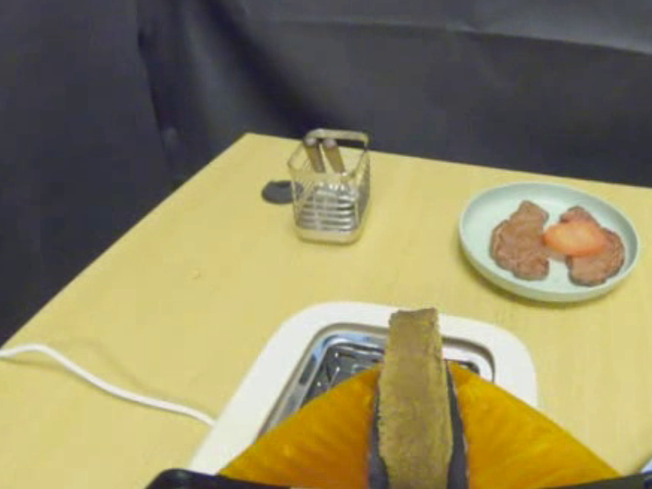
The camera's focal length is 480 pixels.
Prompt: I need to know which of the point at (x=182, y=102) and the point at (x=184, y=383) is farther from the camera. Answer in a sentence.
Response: The farther one is the point at (x=182, y=102).

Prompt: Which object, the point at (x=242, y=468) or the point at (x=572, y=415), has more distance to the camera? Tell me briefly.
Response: Probably the point at (x=572, y=415).

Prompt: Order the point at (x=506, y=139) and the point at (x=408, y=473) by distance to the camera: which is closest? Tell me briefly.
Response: the point at (x=408, y=473)

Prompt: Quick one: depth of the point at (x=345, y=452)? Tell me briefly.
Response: Looks like 4.0 inches.

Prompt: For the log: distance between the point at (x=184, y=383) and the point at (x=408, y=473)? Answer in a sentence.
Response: My estimate is 13.3 inches.

